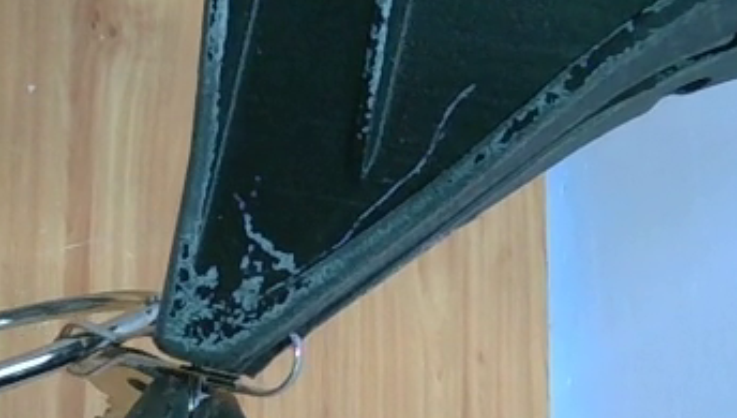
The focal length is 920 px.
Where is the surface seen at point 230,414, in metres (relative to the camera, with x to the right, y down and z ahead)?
(-0.019, 0.028, 0.124)

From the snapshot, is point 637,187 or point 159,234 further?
point 637,187

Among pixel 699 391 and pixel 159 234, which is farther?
pixel 699 391

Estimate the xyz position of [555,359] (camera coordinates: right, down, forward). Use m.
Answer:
(0.146, 0.120, 0.750)

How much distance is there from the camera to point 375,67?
0.122m

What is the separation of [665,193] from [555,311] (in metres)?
0.120

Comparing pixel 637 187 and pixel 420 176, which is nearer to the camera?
pixel 420 176

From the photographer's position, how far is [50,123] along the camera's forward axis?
0.406 metres

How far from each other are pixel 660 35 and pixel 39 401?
0.335 meters

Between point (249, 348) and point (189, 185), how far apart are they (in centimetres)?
2.4

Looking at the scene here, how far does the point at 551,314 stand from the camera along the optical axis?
75.1cm

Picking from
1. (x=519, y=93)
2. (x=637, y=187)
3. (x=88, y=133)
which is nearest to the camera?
(x=519, y=93)

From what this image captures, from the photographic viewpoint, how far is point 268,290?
0.124 metres

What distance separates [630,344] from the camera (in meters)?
0.724

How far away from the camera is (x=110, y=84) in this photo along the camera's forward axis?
437mm

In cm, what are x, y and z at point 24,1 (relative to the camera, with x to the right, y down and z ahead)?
(-15.5, -9.4, 40.5)

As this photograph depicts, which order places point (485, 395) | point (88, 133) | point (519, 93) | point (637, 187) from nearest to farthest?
1. point (519, 93)
2. point (88, 133)
3. point (485, 395)
4. point (637, 187)

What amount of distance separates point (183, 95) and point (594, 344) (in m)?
0.414

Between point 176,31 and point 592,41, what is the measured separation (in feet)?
1.260

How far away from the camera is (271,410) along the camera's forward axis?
491 mm

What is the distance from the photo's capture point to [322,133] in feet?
0.410

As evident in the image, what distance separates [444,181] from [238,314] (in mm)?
33

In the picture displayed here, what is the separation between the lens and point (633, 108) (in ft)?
0.440
